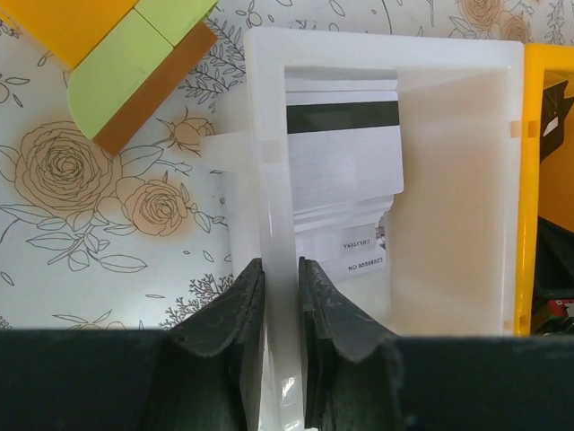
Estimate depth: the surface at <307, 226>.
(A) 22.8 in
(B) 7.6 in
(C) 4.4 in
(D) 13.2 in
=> B
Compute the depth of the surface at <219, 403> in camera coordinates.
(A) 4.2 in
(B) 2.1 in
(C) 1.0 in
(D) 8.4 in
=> B
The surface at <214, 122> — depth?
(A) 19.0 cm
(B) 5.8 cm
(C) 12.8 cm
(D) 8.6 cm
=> A
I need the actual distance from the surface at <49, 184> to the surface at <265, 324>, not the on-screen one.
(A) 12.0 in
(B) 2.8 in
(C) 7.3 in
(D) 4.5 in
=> D
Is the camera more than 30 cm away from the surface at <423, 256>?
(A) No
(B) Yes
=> A
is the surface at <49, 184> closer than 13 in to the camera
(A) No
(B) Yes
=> B
